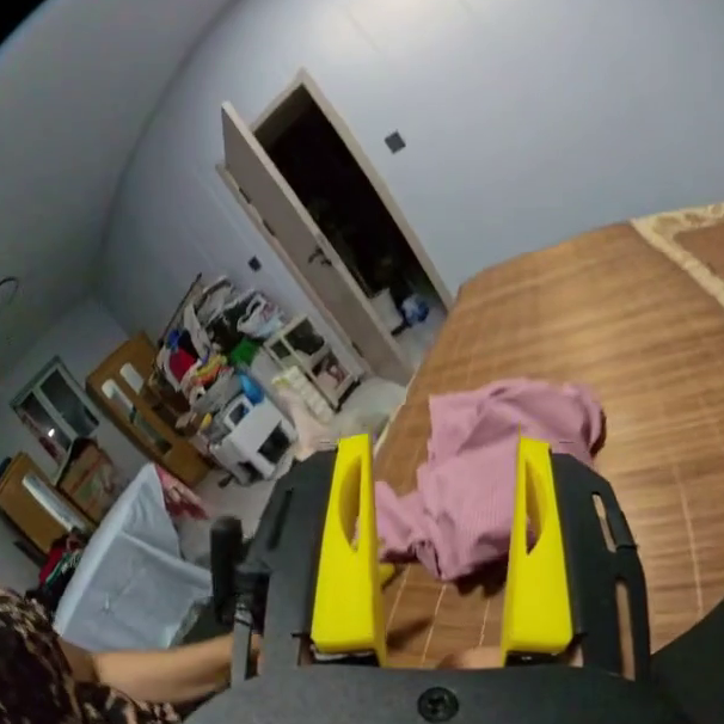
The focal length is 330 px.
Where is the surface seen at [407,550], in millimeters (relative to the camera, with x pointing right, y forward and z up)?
(65, 474, -298)

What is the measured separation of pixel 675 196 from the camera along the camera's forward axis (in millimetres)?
1255

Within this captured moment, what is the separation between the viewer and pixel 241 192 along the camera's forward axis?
2784 mm

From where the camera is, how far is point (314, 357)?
10.269 feet

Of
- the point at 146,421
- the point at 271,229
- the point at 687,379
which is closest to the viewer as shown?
the point at 687,379

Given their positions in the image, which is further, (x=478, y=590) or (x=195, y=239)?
(x=195, y=239)

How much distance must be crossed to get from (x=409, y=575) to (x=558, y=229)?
82.15 inches

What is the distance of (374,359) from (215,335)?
1532 millimetres

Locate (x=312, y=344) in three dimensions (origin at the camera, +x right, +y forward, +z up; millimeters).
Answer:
(-459, 3165, 167)

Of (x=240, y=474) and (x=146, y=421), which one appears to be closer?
(x=240, y=474)

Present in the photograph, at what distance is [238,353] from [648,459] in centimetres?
315.3

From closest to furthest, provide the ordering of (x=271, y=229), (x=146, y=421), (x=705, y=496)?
1. (x=705, y=496)
2. (x=271, y=229)
3. (x=146, y=421)

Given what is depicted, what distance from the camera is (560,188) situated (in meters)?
1.646

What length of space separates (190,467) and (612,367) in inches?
207.74

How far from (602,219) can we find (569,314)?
53.67 inches

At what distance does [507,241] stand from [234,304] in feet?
7.863

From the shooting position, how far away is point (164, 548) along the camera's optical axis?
1.162 metres

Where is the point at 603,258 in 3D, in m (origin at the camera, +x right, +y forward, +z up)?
(0.802, 0.963, 0.416)

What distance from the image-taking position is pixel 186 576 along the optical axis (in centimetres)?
104.6

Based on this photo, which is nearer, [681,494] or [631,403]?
[681,494]

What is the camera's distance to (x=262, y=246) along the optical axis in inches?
120.35

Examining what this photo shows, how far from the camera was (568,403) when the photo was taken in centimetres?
43.3

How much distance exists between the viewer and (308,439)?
41.69 inches
